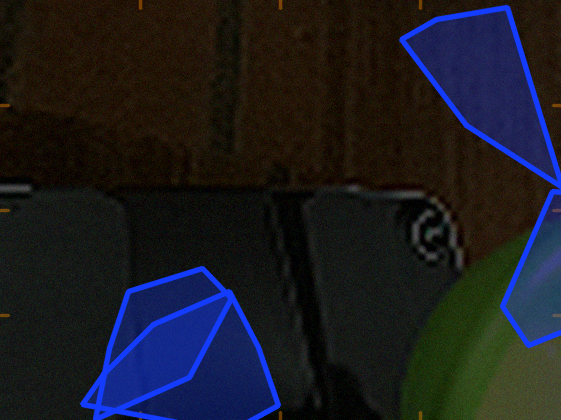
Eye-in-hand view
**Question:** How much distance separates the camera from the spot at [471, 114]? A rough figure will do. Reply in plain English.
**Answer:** The estimated depth of the spot at [471, 114] from the camera is 1.21 meters.

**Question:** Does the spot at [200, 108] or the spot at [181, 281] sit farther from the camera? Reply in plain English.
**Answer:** Between the spot at [200, 108] and the spot at [181, 281], the object deeper in the scene is the spot at [200, 108].

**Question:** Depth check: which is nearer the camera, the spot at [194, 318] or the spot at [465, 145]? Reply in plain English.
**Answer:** The spot at [194, 318] and the spot at [465, 145] differ in depth, and the closer of them is the spot at [194, 318].

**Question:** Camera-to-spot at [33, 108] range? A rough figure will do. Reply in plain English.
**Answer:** The range from the camera to the spot at [33, 108] is 0.72 meters.

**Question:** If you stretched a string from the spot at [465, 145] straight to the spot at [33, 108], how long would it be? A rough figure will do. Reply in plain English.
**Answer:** The actual distance between the spot at [465, 145] and the spot at [33, 108] is close to 0.85 meters.

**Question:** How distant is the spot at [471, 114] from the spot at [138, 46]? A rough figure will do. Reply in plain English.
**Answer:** A straight line from the spot at [138, 46] to the spot at [471, 114] would be 0.74 meters long.

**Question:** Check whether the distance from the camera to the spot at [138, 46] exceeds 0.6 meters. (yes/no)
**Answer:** Yes

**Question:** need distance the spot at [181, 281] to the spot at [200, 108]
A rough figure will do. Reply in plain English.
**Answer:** Between the spot at [181, 281] and the spot at [200, 108], the distance is 0.39 meters.

